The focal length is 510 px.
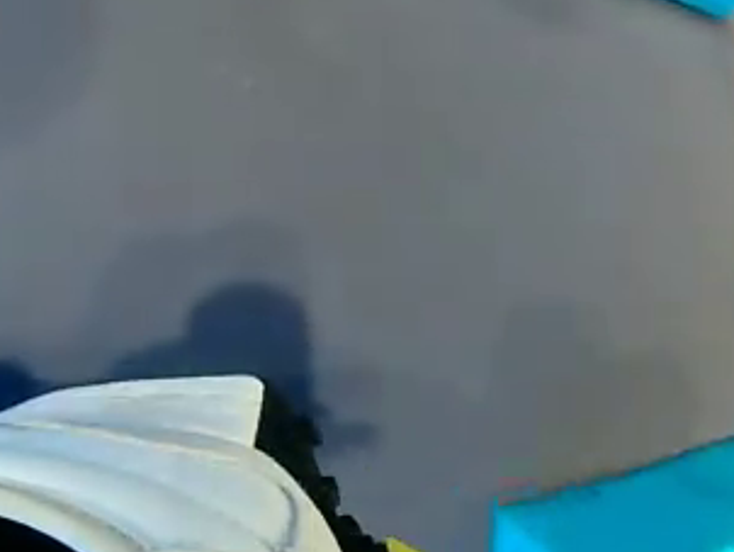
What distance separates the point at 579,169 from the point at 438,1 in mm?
148

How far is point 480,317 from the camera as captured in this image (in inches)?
12.26

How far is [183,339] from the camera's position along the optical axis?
272mm

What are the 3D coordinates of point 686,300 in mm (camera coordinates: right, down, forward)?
(257, 10, 354)

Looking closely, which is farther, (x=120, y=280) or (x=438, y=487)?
(x=438, y=487)

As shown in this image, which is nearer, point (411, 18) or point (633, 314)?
point (411, 18)

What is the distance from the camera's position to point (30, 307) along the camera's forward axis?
0.823 feet

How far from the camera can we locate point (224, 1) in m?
0.278

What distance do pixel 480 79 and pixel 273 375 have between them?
0.228 metres

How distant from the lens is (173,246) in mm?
271

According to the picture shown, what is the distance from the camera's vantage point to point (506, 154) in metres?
0.317

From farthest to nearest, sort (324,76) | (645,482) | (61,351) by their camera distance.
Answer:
(645,482) → (324,76) → (61,351)

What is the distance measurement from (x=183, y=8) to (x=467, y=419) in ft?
1.030

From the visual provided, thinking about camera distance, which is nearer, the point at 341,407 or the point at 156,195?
the point at 156,195

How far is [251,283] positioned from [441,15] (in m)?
0.214

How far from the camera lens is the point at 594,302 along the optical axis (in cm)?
33.2

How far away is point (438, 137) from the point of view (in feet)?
1.006

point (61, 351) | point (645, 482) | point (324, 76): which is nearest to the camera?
point (61, 351)

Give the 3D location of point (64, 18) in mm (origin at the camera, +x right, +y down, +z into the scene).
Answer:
(-185, -173, 255)

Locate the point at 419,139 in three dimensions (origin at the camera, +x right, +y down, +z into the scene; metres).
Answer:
(0.032, -0.083, 0.304)

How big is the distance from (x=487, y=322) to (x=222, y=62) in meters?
0.226

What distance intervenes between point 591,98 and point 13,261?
0.397 meters

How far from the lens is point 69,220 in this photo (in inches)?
10.13
